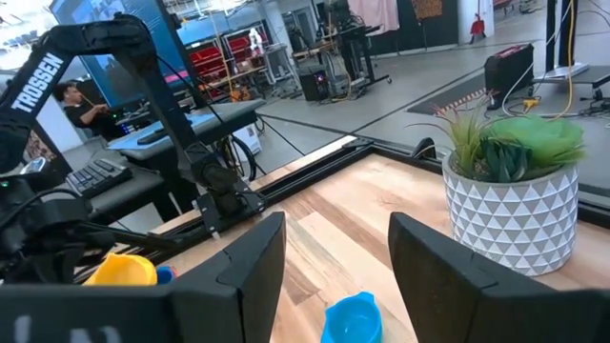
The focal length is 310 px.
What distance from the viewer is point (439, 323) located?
0.072m

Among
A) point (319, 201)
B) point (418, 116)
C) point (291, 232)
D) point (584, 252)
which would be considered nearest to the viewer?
point (584, 252)

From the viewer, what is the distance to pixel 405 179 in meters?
0.619

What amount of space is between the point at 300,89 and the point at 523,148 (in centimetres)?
565.1

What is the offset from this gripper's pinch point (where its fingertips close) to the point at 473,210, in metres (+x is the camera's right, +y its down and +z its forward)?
(0.170, 0.021, 0.230)

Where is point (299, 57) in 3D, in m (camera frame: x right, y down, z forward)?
(-0.179, -2.034, 5.365)

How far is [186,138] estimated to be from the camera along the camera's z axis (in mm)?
578

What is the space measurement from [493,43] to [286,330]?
18.889ft

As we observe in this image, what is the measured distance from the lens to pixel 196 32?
490.8 centimetres

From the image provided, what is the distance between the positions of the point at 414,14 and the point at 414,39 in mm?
401

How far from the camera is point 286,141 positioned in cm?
382.9

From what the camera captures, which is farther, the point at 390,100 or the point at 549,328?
the point at 390,100

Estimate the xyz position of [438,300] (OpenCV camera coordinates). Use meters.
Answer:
(0.030, 0.030, 0.072)

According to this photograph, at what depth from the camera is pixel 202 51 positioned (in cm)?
501.7

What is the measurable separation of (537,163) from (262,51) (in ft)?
18.029

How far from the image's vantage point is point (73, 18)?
1.111m

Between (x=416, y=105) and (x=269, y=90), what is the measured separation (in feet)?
9.417

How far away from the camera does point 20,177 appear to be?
1.371ft

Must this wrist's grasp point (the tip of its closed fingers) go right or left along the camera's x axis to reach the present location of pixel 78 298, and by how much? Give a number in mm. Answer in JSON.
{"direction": "left", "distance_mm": 37}

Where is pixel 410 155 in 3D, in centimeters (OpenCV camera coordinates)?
(21.5, -4.0, 66.1)

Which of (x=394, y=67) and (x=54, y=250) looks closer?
(x=54, y=250)

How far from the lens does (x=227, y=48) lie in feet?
16.726

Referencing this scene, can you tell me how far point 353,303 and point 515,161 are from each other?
22.5 cm

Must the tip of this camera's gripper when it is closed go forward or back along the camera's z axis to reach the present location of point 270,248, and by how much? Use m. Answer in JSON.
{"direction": "back", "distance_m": 0.030}

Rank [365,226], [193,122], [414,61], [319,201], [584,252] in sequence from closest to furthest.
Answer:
[584,252], [365,226], [319,201], [193,122], [414,61]

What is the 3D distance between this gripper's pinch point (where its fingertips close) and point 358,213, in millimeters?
459

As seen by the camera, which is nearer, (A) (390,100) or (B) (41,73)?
(B) (41,73)
